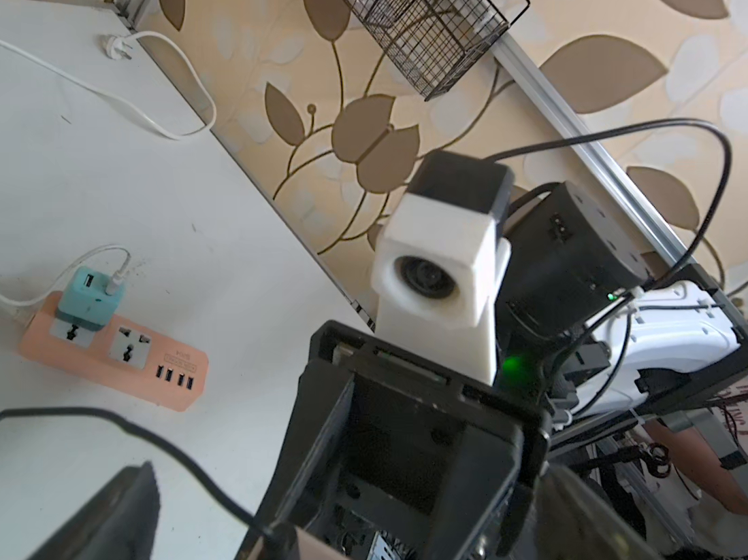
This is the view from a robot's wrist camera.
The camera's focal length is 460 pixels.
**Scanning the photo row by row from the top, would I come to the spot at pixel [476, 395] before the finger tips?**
Yep.

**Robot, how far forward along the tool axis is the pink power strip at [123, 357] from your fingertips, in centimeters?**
25.8 centimeters.

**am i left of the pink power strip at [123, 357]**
Nope.

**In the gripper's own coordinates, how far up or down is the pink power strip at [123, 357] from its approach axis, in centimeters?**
19.2 centimeters down.

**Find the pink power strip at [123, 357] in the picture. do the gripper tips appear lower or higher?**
Lower.

